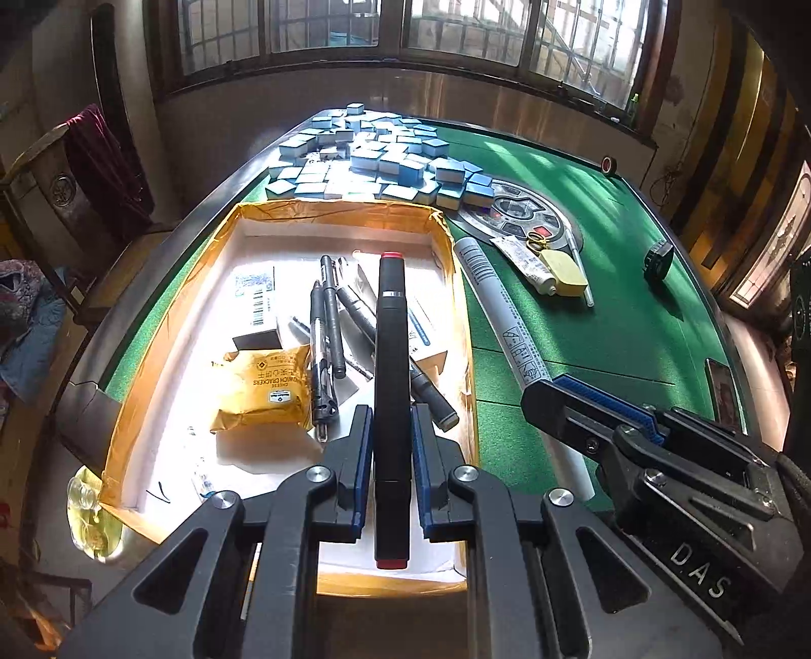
- Splitting the image with a vertical line between the yellow cracker packet @ 264,391 and the tape roll, is the yellow cracker packet @ 264,391 in the right or left part?
- Left
- Pulled directly away from the camera, would the tape roll lead the way ahead of the yellow cracker packet @ 264,391?
- Yes
- Facing the camera, which way do I nudge the tape roll so it gets nearer the yellow cracker packet @ 264,391, my right or left?
- Right
- Does the yellow case @ 563,274 come before or after the image centre in a left-to-right scan?
- After
